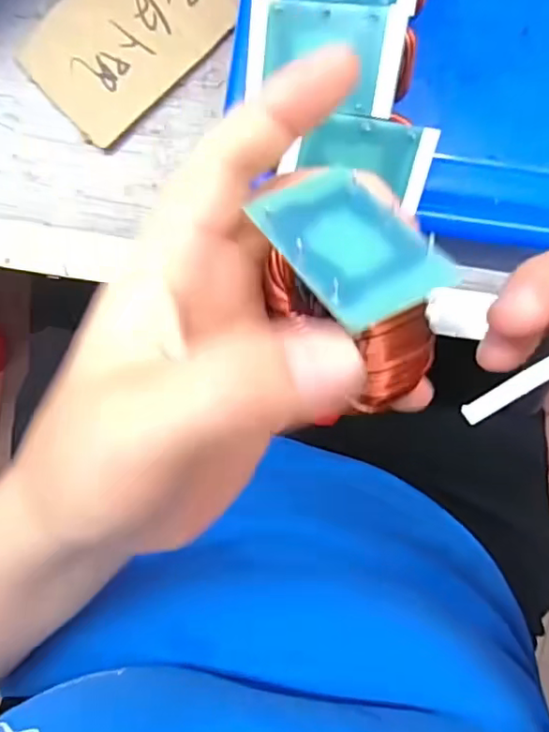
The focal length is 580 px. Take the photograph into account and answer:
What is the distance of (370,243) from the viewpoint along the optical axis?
0.139 m

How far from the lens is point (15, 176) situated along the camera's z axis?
9.65 inches

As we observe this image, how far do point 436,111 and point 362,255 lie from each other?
0.468ft

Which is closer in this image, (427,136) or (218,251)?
(218,251)

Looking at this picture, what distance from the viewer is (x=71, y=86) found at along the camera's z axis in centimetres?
23.8

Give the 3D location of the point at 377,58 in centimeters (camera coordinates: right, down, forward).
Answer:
(3.2, -9.6, 18.4)

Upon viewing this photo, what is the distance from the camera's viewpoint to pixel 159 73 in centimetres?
23.8

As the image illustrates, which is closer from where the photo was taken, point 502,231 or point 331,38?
point 331,38

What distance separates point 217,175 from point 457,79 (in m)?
0.151

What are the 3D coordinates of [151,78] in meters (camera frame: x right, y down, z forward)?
(-0.050, -0.117, 0.238)

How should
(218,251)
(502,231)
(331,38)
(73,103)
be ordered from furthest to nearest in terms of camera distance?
(73,103) > (502,231) > (331,38) > (218,251)

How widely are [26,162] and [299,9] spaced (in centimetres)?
13.0

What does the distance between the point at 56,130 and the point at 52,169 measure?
0.051 feet

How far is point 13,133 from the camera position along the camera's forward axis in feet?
0.800

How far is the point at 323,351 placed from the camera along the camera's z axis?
118 mm

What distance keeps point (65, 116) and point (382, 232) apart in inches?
6.57

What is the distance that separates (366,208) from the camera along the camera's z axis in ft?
0.479

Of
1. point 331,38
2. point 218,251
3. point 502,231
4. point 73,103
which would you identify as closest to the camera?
point 218,251

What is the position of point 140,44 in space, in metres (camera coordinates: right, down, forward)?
(-0.055, -0.130, 0.236)

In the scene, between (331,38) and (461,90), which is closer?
(331,38)

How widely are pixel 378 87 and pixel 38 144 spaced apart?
144mm

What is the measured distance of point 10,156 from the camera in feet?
0.803

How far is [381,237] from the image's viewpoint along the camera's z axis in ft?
0.457
